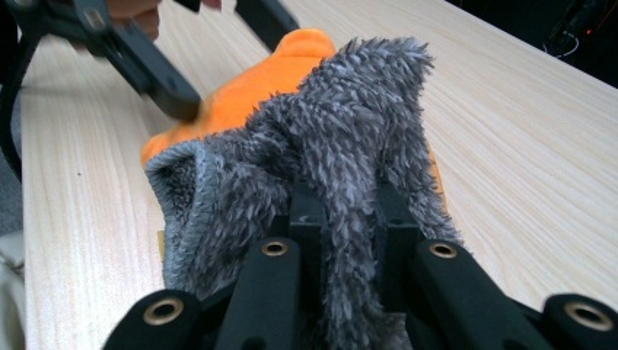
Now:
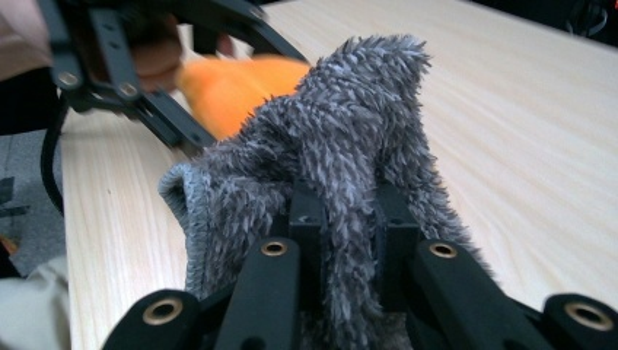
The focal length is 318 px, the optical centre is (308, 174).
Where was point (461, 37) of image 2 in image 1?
[458, 45]
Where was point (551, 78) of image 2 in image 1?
[542, 98]
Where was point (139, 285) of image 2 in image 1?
[111, 284]
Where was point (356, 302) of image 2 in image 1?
moved
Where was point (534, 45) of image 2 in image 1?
[526, 64]
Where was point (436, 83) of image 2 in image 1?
[431, 89]
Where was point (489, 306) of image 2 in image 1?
on the gripper
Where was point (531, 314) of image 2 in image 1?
on the gripper
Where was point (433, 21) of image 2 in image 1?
[432, 25]
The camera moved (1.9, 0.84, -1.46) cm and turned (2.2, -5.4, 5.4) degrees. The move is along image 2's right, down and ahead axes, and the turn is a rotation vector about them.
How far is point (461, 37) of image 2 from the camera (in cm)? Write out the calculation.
Same point in image 1: (458, 45)
Lens distortion: small
Corrected for the turn = (458, 45) rotated by (-2.2, 5.4, -5.4) degrees = (481, 38)
Disparity in x = 481 − 461 = 20 px
Pixels from centre = 481 − 308 = 173 px
Depth = (focal length × move right − pixels from centre × move ahead) ÷ disparity = (318 × 1.9 − 173 × (-1.46)) ÷ 20 = (604.2 − (-252.58)) ÷ 20 = 856.78 ÷ 20 = 42.8 cm
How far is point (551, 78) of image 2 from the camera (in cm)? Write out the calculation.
Same point in image 1: (542, 98)
Lens distortion: small
Corrected for the turn = (542, 98) rotated by (-2.2, 5.4, -5.4) degrees = (580, 81)
Disparity in x = 580 − 551 = 29 px
Pixels from centre = 580 − 308 = 272 px
Depth = (focal length × move right − pixels from centre × move ahead) ÷ disparity = (318 × 1.9 − 272 × (-1.46)) ÷ 29 = (604.2 − (-397.12)) ÷ 29 = 1001.32 ÷ 29 = 34.5 cm
